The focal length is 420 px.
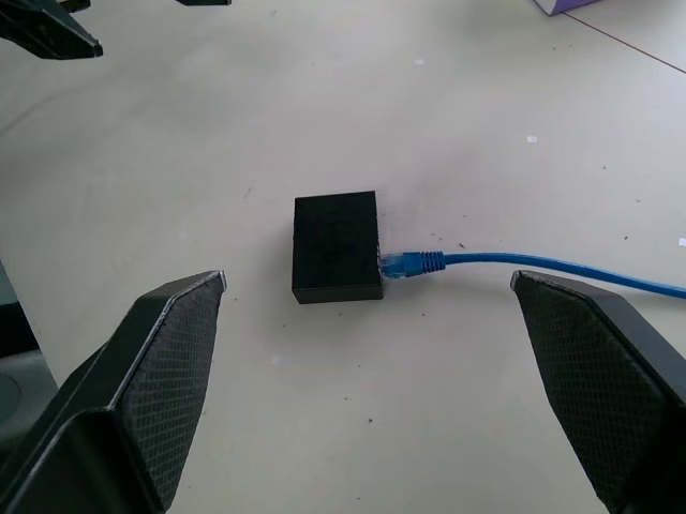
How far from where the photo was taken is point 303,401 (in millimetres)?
196

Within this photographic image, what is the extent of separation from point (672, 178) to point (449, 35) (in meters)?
0.169

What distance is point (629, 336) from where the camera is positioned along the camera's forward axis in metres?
0.066

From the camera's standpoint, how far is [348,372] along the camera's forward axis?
0.655 ft

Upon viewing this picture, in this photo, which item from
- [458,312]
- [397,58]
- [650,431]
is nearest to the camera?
[650,431]

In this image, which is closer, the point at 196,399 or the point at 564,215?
the point at 196,399

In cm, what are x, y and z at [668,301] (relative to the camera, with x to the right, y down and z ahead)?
(15.0, 2.0, 18.9)

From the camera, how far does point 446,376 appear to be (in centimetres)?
18.7

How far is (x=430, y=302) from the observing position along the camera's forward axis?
208 millimetres

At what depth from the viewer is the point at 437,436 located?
172 millimetres

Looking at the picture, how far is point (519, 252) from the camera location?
0.212 meters

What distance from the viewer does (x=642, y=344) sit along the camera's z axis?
0.064m

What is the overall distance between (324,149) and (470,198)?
9.5cm

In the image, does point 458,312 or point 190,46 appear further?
point 190,46

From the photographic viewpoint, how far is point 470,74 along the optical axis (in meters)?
0.276

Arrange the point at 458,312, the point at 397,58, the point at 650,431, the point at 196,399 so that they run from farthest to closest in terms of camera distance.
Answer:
1. the point at 397,58
2. the point at 458,312
3. the point at 196,399
4. the point at 650,431

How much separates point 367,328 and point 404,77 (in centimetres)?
17.6

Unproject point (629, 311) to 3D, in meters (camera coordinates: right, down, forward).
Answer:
(0.050, 0.009, 0.071)

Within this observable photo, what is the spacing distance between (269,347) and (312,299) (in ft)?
0.106

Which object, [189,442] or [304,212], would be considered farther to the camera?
[304,212]

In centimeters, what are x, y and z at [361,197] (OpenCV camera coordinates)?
(1.3, -3.1, 22.2)

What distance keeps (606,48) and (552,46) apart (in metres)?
0.032

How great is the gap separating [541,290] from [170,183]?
0.244 m
